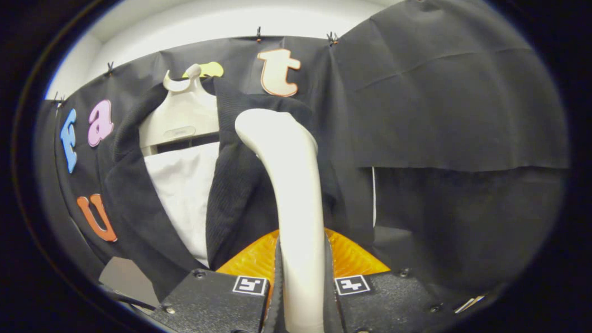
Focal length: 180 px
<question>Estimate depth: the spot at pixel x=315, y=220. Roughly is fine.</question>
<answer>11 cm</answer>
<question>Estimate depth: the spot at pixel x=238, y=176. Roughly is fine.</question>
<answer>21 cm</answer>
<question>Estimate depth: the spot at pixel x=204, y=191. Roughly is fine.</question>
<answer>21 cm</answer>
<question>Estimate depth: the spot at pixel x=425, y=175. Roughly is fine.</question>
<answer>53 cm</answer>
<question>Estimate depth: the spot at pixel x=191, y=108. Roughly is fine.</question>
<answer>22 cm</answer>
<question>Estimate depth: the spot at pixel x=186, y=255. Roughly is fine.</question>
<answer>18 cm</answer>
